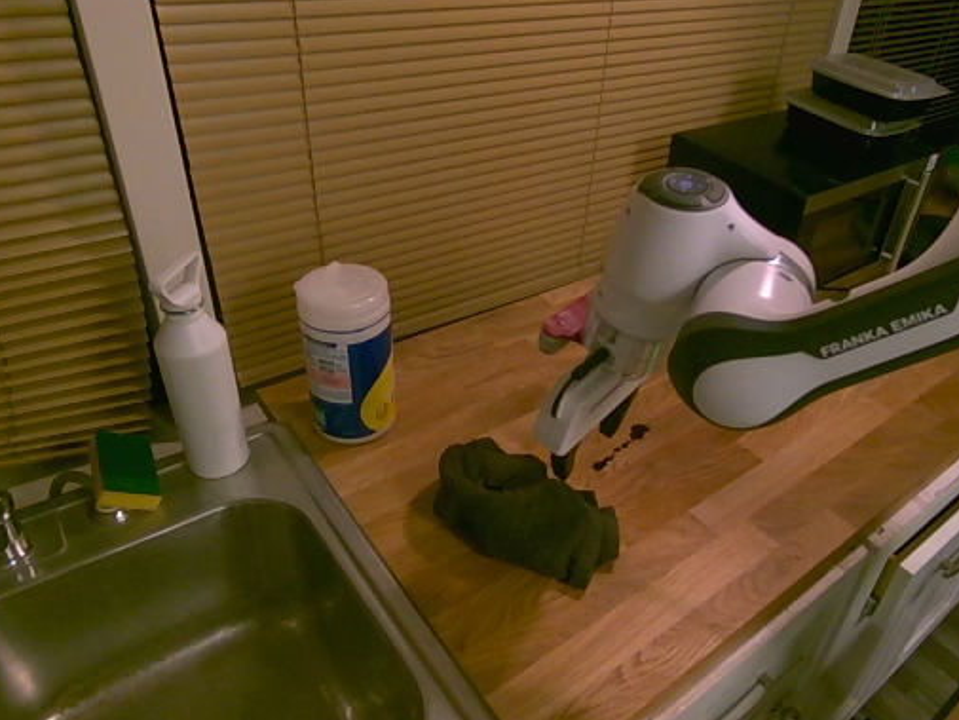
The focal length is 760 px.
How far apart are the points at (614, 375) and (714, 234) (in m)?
0.167
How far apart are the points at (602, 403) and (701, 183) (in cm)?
22.3
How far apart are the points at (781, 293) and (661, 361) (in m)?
0.142
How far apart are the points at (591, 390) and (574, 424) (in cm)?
3.4
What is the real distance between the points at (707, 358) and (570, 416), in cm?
16.0
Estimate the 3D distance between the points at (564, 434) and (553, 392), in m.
0.039
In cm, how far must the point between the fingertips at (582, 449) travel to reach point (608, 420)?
4.3
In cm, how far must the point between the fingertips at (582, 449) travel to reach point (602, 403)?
14.0
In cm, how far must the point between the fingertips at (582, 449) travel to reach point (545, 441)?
14.7
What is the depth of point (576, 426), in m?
0.672
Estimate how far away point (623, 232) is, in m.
0.609
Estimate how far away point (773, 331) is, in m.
0.530
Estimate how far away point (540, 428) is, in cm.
68.7
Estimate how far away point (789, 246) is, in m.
0.626
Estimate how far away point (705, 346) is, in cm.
54.7
